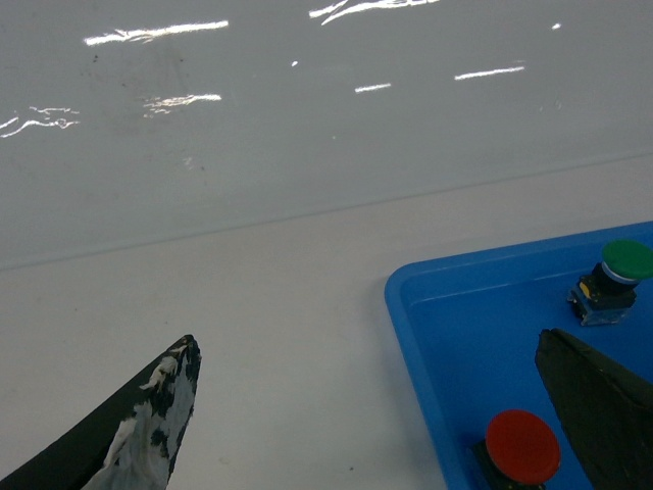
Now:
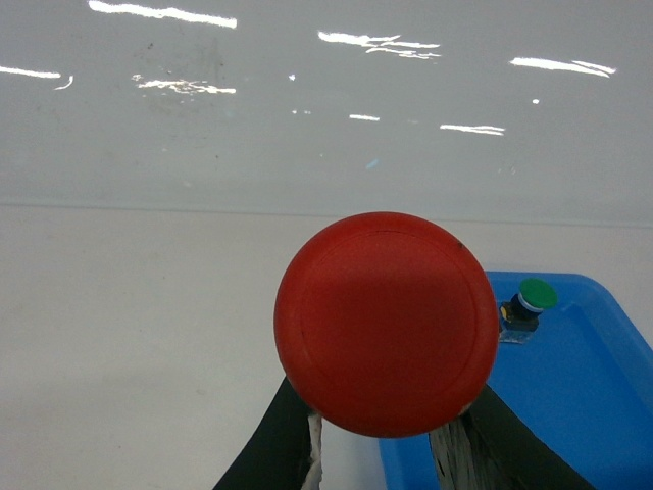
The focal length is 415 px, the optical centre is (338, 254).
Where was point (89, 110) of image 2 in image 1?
[53, 148]
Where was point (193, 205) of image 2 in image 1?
[192, 228]
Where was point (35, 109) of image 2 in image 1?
out of view
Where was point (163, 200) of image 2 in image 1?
[158, 229]
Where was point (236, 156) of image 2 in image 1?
[225, 163]
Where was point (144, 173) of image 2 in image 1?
[130, 203]
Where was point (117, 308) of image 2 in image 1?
[119, 367]
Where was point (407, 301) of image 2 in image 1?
moved
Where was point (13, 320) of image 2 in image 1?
[7, 403]
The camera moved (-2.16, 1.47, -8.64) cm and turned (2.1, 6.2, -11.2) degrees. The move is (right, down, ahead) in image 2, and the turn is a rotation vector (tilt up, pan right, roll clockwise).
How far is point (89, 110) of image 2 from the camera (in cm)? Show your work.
Match in image 1: (53, 148)
Lens distortion: small
Without the rotation = (53, 148) rotated by (-2.1, -6.2, 11.2) degrees = (13, 95)
Disparity in x = 13 − 89 = -76 px
Pixels from centre = 13 − 338 = -325 px
Depth = (focal length × move right − pixels from centre × move ahead) ÷ disparity = (415 × (-2.16) − (-325) × (-8.64)) ÷ (-76) = (-896.4 − 2808) ÷ (-76) = -3704.4 ÷ (-76) = 48.7 cm
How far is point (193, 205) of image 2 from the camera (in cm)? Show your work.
Match in image 1: (192, 228)
Lens distortion: small
Without the rotation = (192, 228) rotated by (-2.1, -6.2, 11.2) degrees = (147, 209)
Disparity in x = 147 − 193 = -46 px
Pixels from centre = 147 − 338 = -191 px
Depth = (focal length × move right − pixels from centre × move ahead) ÷ disparity = (415 × (-2.16) − (-191) × (-8.64)) ÷ (-46) = (-896.4 − 1650.24) ÷ (-46) = -2546.64 ÷ (-46) = 55.4 cm
